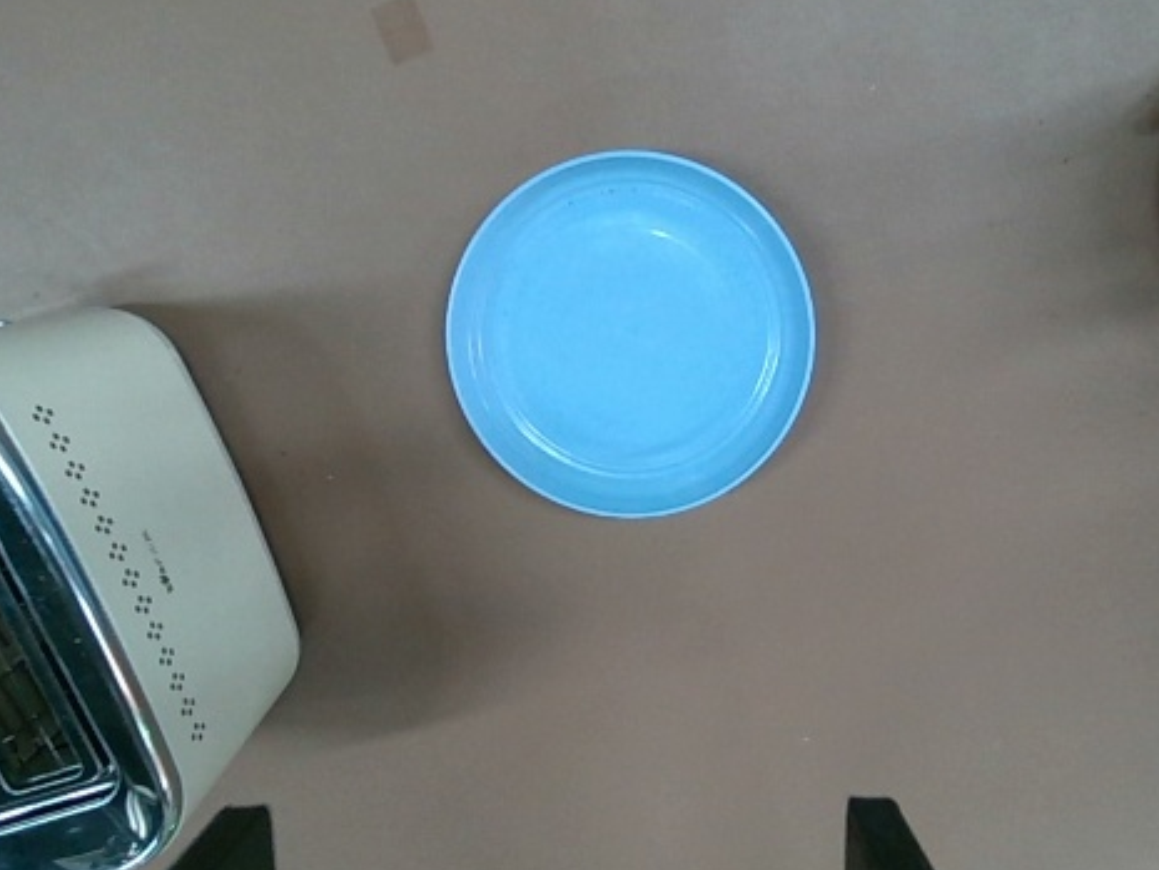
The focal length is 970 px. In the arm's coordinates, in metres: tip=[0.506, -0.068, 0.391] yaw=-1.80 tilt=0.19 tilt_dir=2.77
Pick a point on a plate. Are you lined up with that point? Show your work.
Plate: at (629, 335)
Spot straight below the gripper: (627, 379)
Offset right in the picture: about 0.002 m
Offset up in the picture: about 0.024 m
Picture right, in the arm's axes = (cos(yaw), sin(yaw)) = (cos(-1.80), sin(-1.80)) = (-0.227, -0.974)
Picture up, in the arm's axes = (-sin(yaw), cos(yaw)) = (0.974, -0.227)
Move = offset right * picture right + offset up * picture up = 0.002 * (-0.227, -0.974) + 0.024 * (0.974, -0.227) = (0.023, -0.007) m
New position = tip + move = (0.506, -0.068) + (0.023, -0.007) = (0.529, -0.075) m
Distance to move = sqrt(0.023^2 + (-0.007)^2) = 0.024 m
Lined up (within 0.02 m)? 0.024 >= 0.02, so no
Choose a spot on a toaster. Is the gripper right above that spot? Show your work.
Toaster: at (36, 502)
Spot straight below the gripper: (627, 379)
Offset right in the picture: about -0.233 m
Offset up in the picture: about -0.013 m
Picture right, in the arm's axes = (cos(yaw), sin(yaw)) = (cos(-1.80), sin(-1.80)) = (-0.227, -0.974)
Picture up, in the arm's axes = (-sin(yaw), cos(yaw)) = (0.974, -0.227)
Move = offset right * picture right + offset up * picture up = -0.233 * (-0.227, -0.974) + (-0.013) * (0.974, -0.227) = (0.040, 0.230) m
New position = tip + move = (0.506, -0.068) + (0.040, 0.230) = (0.546, 0.162) m
Distance to move = sqrt(0.040^2 + 0.230^2) = 0.233 m
Lined up (within 0.02 m)? 0.233 >= 0.02, so no
